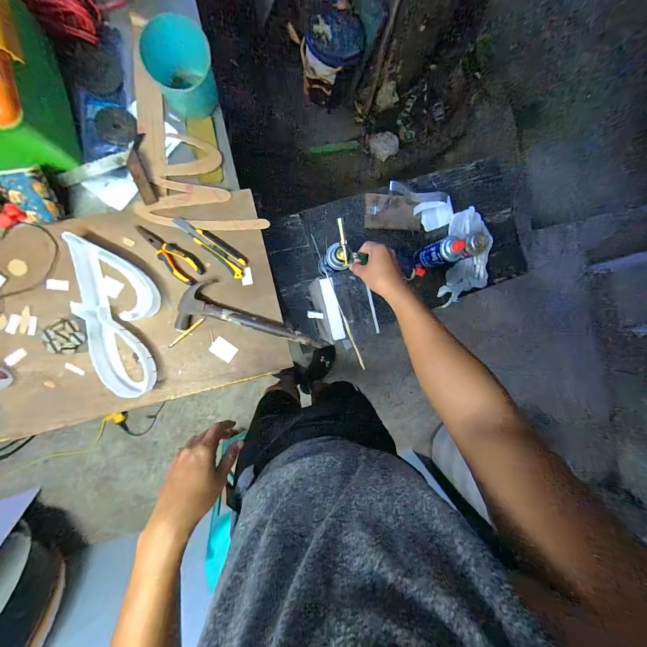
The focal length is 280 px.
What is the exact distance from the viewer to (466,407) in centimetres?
34.7

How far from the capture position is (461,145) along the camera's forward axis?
4.409 ft

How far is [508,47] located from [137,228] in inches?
59.03

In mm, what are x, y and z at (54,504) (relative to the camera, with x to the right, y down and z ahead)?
(-1166, 784, 1201)

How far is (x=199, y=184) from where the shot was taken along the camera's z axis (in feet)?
2.050

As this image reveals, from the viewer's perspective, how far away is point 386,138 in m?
1.299

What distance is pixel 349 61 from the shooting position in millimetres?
1090

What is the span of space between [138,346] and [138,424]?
956 millimetres

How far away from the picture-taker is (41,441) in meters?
1.172

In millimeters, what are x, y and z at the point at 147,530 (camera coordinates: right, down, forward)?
(-208, 246, 329)

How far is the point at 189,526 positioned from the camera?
0.335 m

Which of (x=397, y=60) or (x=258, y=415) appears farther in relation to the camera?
(x=397, y=60)

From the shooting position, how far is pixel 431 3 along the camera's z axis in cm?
104.3

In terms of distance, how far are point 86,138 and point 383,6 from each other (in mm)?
1081

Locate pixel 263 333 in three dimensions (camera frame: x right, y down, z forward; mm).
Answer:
(-137, 23, 633)

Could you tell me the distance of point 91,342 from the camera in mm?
560

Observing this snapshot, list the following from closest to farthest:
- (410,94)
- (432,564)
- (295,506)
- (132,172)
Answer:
(432,564)
(295,506)
(132,172)
(410,94)

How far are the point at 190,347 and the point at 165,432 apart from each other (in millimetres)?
966

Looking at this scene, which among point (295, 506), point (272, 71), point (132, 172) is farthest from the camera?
point (272, 71)

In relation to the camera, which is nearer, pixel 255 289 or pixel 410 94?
pixel 255 289

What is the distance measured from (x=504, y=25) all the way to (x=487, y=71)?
13.4 centimetres

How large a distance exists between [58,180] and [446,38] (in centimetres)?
147.3

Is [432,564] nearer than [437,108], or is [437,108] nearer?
[432,564]
